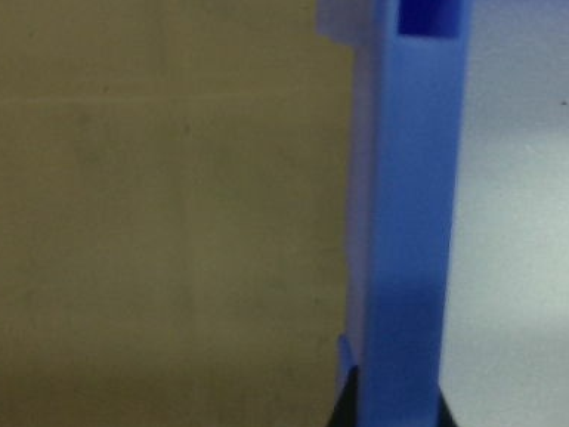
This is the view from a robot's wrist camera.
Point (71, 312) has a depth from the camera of 39.4 cm.
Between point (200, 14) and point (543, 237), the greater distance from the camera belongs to point (200, 14).
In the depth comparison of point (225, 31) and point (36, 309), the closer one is point (225, 31).
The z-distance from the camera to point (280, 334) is 39.6 cm.
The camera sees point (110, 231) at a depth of 37.8 cm.
